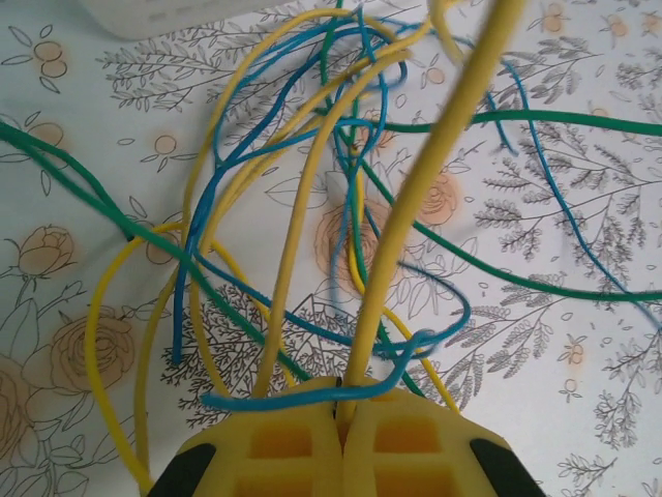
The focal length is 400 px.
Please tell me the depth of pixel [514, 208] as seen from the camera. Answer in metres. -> Around 0.192m.
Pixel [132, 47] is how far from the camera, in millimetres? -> About 167mm.
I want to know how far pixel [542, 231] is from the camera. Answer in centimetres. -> Roughly 19.3cm from the viewpoint.
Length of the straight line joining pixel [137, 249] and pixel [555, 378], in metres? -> Estimated: 0.183m.
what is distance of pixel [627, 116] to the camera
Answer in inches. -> Around 8.8in.
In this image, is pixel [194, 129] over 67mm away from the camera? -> yes
